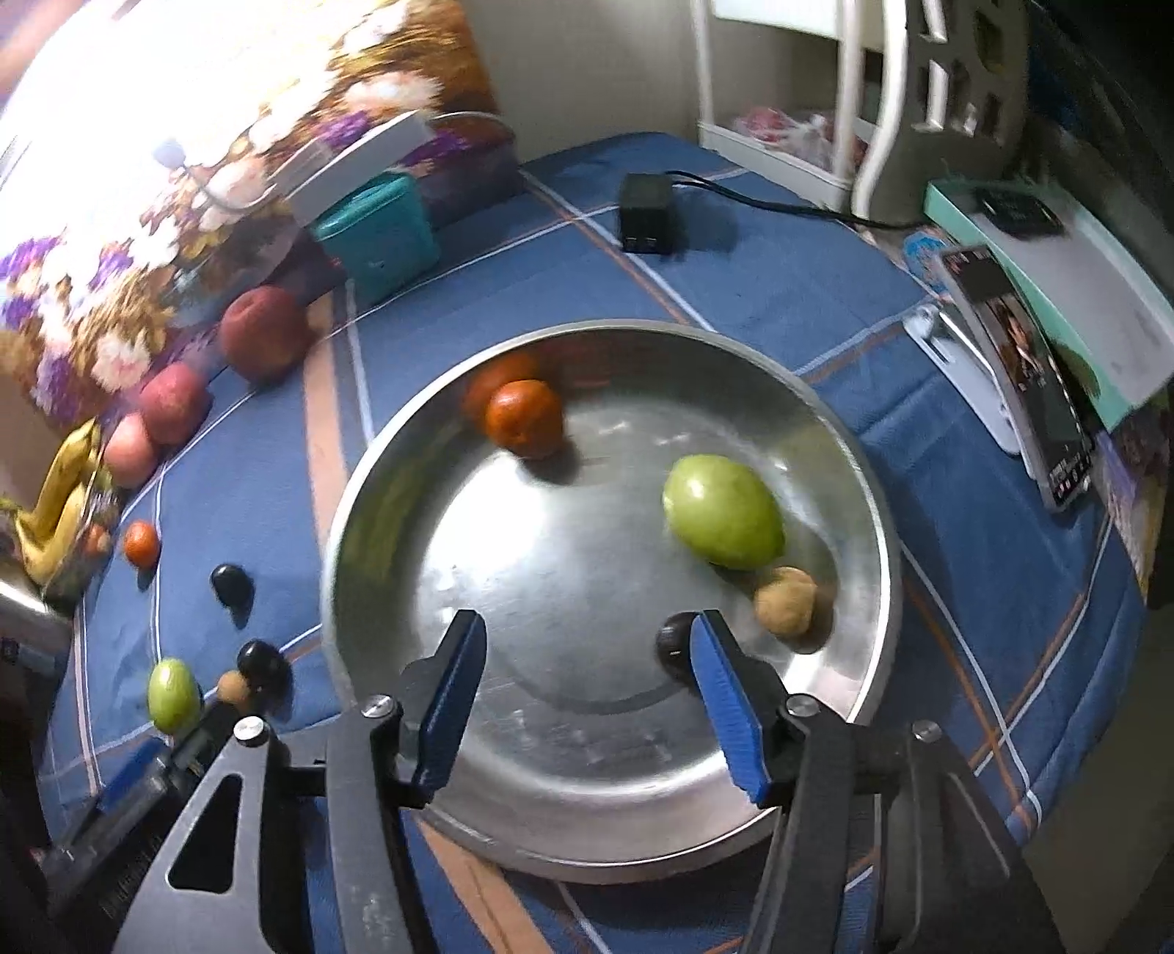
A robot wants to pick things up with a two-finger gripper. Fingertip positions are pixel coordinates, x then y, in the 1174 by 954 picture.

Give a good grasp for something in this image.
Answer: [[214, 598], [263, 574]]

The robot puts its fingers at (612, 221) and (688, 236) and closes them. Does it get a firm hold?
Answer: Yes

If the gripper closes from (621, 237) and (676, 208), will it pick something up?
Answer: No

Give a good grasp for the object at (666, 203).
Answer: [[609, 222], [690, 223]]

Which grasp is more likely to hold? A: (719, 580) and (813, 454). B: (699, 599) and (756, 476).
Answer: B

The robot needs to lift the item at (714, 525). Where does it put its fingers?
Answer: [[627, 580], [784, 473]]

